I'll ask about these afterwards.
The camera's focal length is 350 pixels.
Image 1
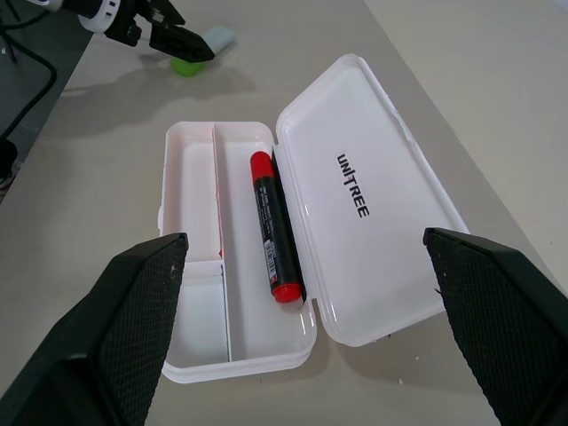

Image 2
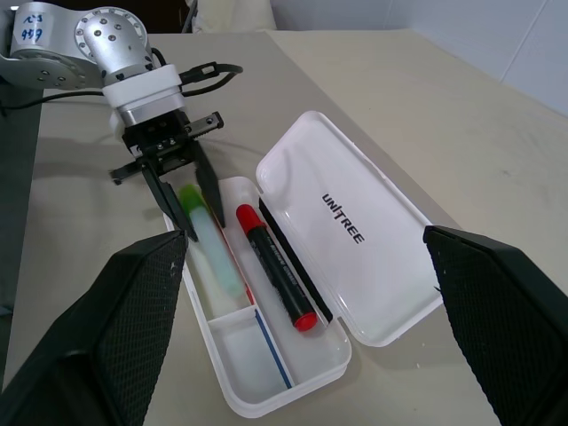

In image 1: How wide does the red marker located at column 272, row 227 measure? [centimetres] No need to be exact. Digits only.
2
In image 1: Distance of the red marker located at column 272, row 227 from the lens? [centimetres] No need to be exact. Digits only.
23
